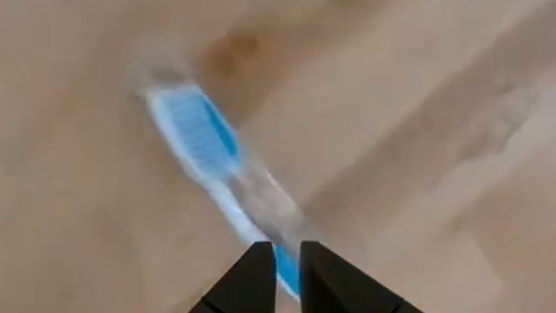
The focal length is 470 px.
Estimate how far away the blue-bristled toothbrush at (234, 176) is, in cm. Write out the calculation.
True size ~ 1.9 cm
Endpoints: (210, 196), (255, 159)
Apparent size = sqrt((255 - 210)**2 + (196 - 159)**2) = 58 px
Distance from the camera = focal length * true size / apparent size = 470 * 1.9 / 58 = 15.4 cm
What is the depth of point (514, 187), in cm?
17.3
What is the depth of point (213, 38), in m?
0.133
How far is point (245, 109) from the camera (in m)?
0.143
